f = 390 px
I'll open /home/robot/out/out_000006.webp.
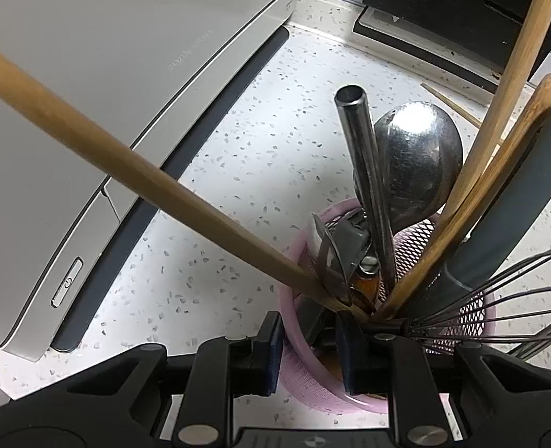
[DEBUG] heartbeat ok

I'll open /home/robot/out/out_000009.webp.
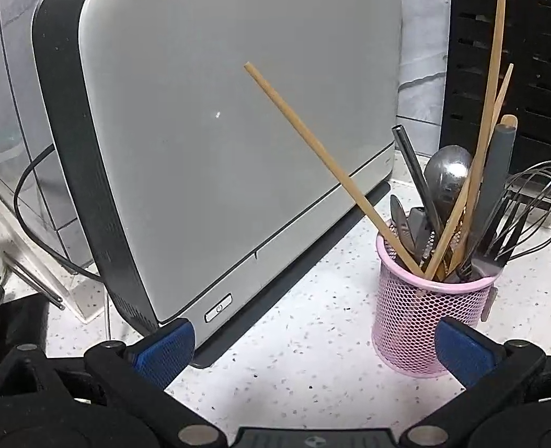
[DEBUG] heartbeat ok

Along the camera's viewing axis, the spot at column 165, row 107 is 20 cm out.
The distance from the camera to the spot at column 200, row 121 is 22 cm.
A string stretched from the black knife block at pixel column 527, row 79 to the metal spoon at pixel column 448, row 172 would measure 18 cm.
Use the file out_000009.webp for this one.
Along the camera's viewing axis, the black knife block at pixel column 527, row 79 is 31 cm out.
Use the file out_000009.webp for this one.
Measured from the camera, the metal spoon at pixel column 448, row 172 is 25 cm away.
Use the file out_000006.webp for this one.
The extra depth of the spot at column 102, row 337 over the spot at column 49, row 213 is 6 cm.
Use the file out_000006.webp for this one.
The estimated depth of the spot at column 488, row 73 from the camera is 30 cm.
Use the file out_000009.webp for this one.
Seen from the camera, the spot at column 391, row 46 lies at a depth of 39 cm.
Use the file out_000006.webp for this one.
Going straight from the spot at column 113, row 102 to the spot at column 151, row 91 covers 3 cm.
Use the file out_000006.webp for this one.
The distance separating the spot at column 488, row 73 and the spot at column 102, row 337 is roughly 37 cm.
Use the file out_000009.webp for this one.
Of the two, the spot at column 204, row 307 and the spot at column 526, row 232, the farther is the spot at column 526, row 232.
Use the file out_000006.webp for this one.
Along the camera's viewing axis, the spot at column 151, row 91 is 19 cm out.
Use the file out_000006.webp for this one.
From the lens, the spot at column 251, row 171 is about 28 cm away.
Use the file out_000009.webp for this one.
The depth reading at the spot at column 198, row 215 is 24 cm.
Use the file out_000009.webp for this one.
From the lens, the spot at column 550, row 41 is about 28 cm away.
